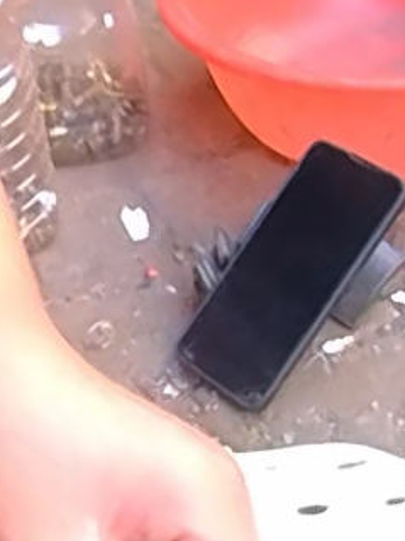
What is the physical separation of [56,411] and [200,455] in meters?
0.040

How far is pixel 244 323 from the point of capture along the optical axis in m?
0.548

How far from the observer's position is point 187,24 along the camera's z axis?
66.3cm

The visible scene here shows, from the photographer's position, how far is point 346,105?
23.51 inches

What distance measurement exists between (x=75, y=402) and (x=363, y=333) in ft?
1.165

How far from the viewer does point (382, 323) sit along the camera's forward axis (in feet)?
1.944

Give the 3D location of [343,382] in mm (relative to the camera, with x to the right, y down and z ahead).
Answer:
(83, 66, 550)

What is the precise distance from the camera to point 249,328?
543 millimetres

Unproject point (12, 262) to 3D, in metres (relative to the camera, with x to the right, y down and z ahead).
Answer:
(-0.057, -0.002, 0.287)

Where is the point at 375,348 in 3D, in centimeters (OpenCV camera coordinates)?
(10.6, 4.8, 57.2)

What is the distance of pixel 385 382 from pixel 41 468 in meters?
0.341

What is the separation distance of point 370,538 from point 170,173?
0.402 m

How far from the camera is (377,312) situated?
60.1 centimetres

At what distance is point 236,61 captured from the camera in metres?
0.625

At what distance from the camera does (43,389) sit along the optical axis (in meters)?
0.256

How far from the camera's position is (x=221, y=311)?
0.561 m
